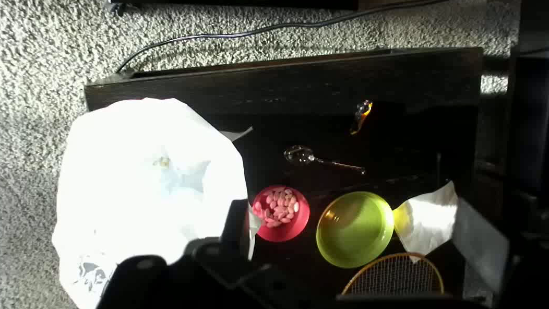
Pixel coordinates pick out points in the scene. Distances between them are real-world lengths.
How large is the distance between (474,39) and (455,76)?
0.595 metres

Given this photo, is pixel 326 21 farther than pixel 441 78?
Yes

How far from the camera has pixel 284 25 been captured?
1.121 meters

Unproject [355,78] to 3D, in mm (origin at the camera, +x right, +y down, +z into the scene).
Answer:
(163, -153, 772)

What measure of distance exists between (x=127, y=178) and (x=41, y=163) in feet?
2.643

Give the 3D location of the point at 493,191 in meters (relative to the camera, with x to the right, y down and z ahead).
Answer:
(0.721, 0.123, 1.246)

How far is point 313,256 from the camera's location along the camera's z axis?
859mm

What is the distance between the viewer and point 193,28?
1.082m

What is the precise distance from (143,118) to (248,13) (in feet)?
2.548

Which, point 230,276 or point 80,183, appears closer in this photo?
point 230,276

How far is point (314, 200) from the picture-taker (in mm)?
821

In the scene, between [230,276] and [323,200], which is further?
[323,200]

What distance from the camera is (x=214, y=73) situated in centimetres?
72.8

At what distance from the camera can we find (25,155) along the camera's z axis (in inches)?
41.94

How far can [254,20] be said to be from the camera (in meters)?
1.112

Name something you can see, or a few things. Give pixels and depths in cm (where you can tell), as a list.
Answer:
- cord (283, 25)
- white paper (429, 218): 89.0 cm

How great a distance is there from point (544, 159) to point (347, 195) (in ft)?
2.190

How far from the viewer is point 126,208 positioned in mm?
445
